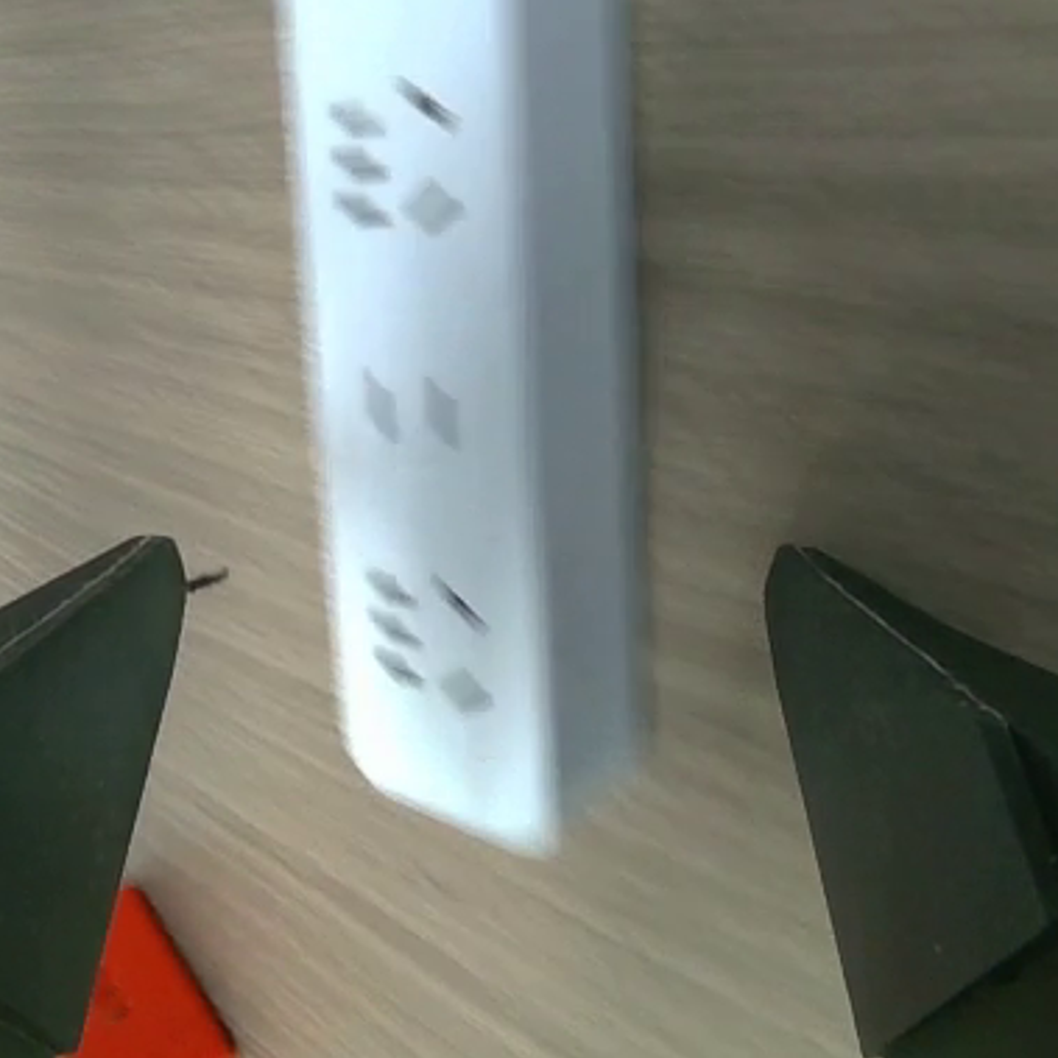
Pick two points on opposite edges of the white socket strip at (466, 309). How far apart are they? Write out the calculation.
Actual size ≈ 5.0 cm
Endpoints: (304, 316), (633, 303)
Apparent size = √((633 − 304)² + (316 − 303)²) = 329 px
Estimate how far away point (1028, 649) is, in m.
0.132
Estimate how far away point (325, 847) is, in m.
0.242
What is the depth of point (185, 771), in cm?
27.8
